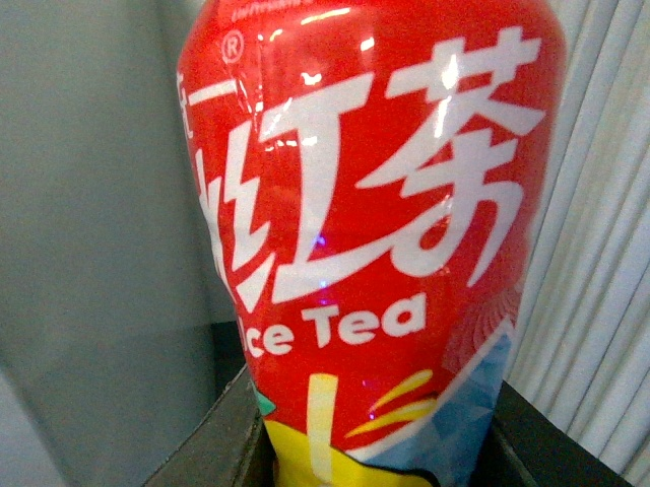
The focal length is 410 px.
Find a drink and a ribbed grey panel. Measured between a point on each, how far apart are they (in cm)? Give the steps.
Drink: pixel (365, 204), depth ≈ 5.9 cm
Ribbed grey panel: pixel (600, 253), depth ≈ 45.0 cm
Difference in the image plane ≈ 30.4 cm
Depth difference = 45.0 − 5.9 = 39.1 cm
Total distance = √(difference in the image plane² + depth difference²) = √(30.4² + 39.1²) = 49.5 cm
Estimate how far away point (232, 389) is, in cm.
7.6
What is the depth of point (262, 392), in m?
0.068
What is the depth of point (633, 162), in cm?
40.6
